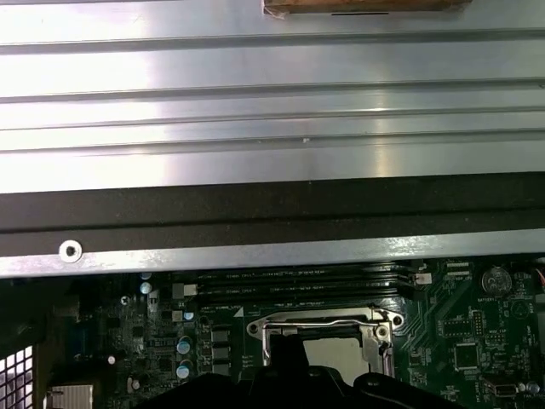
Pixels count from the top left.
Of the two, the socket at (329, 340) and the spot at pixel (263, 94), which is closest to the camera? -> That's the socket at (329, 340).
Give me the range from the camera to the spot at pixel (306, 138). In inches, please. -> Around 10.2 inches.
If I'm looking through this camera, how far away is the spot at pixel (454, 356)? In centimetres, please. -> 21.9 centimetres.
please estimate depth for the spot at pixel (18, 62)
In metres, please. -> It's 0.249 metres away.
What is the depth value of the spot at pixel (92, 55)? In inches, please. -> Close to 9.9 inches.
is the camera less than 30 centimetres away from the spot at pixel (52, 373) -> yes
